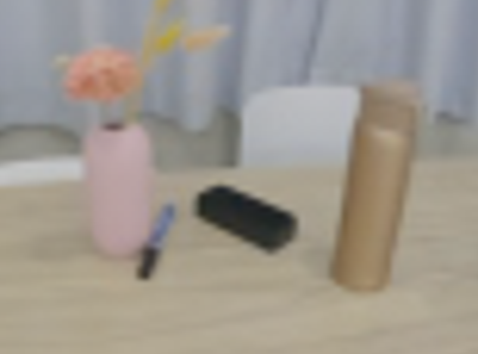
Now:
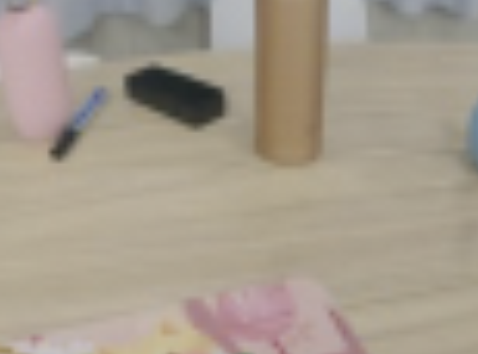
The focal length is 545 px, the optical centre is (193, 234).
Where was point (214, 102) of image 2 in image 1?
[285, 227]
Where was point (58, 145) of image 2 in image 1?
[144, 265]
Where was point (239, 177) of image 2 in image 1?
[322, 303]
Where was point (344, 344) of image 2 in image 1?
out of view
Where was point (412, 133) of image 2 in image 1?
[459, 256]
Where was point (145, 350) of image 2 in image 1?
out of view
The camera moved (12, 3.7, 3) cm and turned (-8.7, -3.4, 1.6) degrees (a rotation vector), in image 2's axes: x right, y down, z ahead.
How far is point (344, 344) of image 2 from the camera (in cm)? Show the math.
Same point in image 1: out of view, so can't triangulate
Depth ≈ 34.4 cm
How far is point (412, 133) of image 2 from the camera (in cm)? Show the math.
Same point in image 1: (459, 256)
Lens distortion: too large to triangulate
Depth ≈ 55.9 cm
